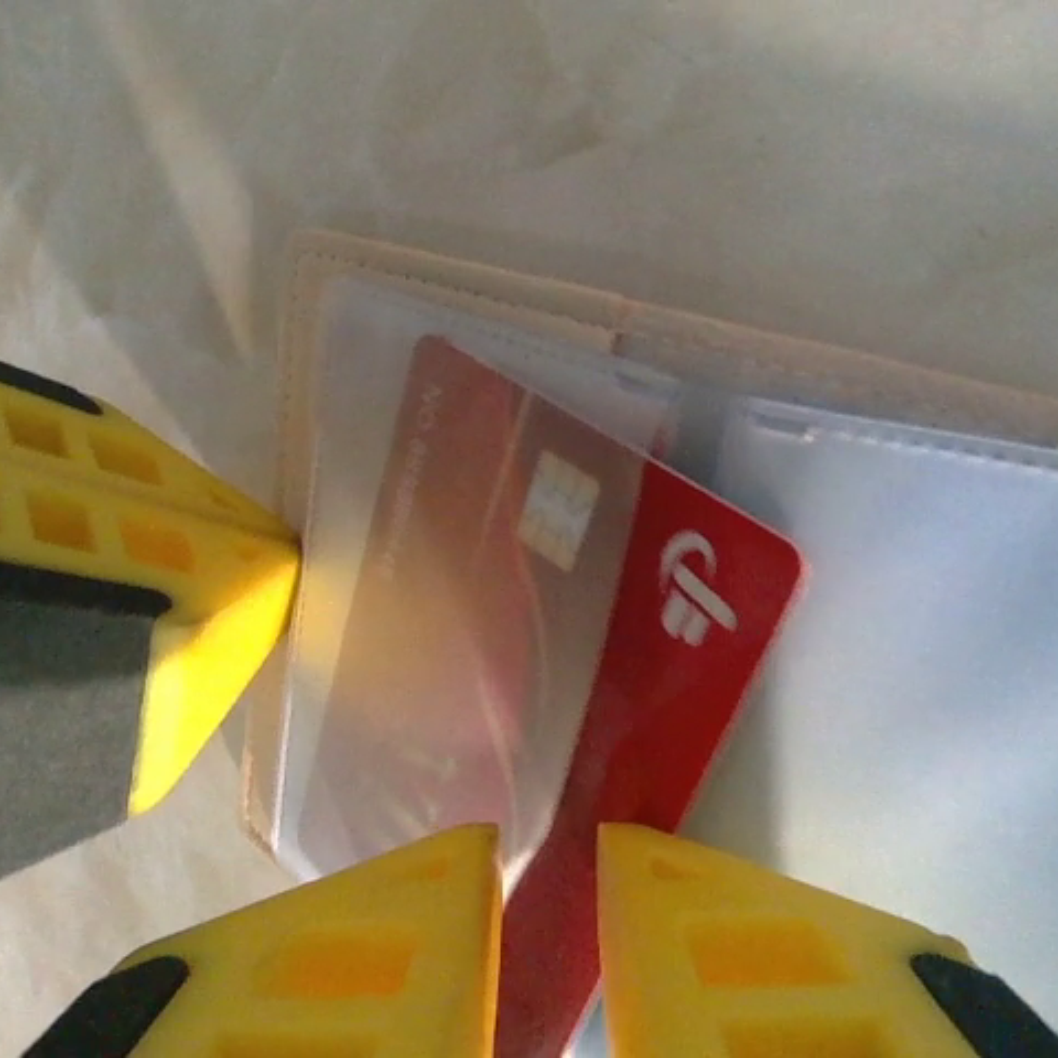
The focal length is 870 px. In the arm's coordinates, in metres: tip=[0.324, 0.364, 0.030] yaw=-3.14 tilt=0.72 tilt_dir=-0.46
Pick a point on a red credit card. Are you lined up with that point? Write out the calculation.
Red credit card: at (688, 585)
Going straight down, the gripper lands at: (570, 852)
Offset right in the picture ≈ 0.014 m
Offset up in the picture ≈ 0.032 m
Picture right, in the arm's axes = (cos(yaw), sin(yaw)) = (cos(-3.14), sin(-3.14)) = (-1.000, -0.002)
Picture up, in the arm's axes = (-sin(yaw), cos(yaw)) = (0.002, -1.000)
Move = offset right × picture right + offset up × picture up = 0.014 × (-1.000, -0.002) + 0.032 × (0.002, -1.000) = (-0.014, -0.032) m
New position = tip + move = (0.324, 0.364) + (-0.014, -0.032) = (0.310, 0.332) m
Length of the move = √((-0.014)² + (-0.032)²) = 0.035 m
Lined up (within 0.02 m)? 0.035 ≥ 0.02, so no
